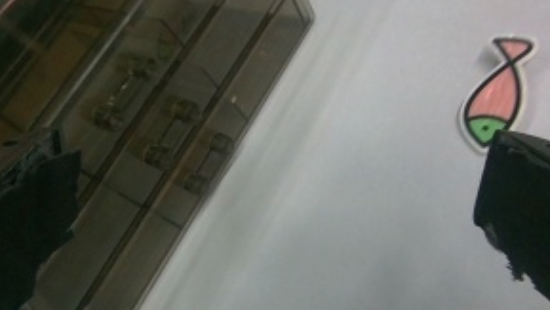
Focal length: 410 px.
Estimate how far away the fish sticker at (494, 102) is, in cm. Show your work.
Real size ≈ 5.4 cm
Edge pixels: (474, 146), (524, 39)
Size in pixels = √((524 − 474)² + (146 − 39)²) = 118 px
Depth = focal length × real size ÷ size in pixels = 410 × 5.4 ÷ 118 = 18.8 cm
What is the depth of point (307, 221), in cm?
19.9
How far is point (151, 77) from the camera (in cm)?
17.7
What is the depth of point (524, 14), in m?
0.20
